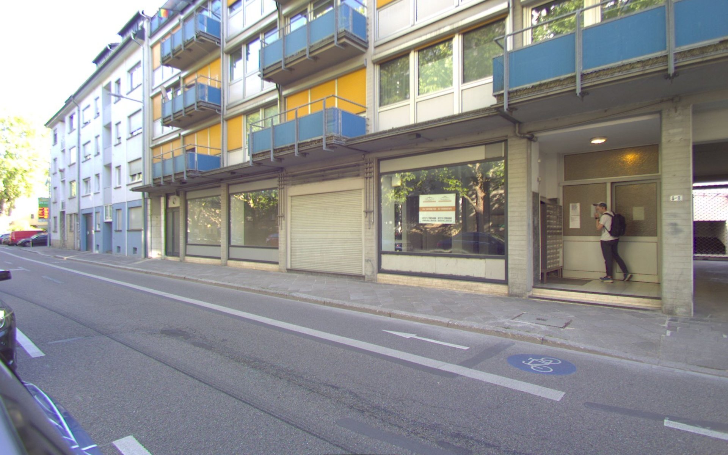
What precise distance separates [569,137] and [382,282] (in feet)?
18.3

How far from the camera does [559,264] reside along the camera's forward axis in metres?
9.07

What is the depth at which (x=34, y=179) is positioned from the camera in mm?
76117

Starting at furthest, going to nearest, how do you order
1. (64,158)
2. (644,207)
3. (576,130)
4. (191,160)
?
(64,158)
(191,160)
(644,207)
(576,130)

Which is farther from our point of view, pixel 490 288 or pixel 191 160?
pixel 191 160

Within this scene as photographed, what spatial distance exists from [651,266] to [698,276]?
2673mm

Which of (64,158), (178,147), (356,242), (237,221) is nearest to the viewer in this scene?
(356,242)

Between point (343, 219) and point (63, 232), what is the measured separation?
1493 inches

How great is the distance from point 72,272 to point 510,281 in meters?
17.3

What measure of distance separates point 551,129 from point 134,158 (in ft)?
75.8

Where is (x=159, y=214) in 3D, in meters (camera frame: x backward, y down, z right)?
(-21.37, -0.64, -11.23)

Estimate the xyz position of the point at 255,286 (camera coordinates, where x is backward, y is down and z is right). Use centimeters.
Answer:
(-1063, 164, -289)

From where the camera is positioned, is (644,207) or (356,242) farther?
(356,242)

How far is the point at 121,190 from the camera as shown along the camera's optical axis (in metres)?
24.3

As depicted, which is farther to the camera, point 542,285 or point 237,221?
point 237,221

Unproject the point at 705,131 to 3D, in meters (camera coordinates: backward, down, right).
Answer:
(-6.37, -1.55, 5.84)

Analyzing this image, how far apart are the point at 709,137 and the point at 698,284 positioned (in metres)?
2.42

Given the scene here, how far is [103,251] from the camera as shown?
27.2 metres

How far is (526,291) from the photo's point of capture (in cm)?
773

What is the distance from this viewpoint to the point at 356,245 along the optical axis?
11.0 metres

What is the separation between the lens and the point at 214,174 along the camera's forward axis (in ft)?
47.3

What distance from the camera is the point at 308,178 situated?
12.4 metres

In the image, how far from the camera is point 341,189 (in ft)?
37.3
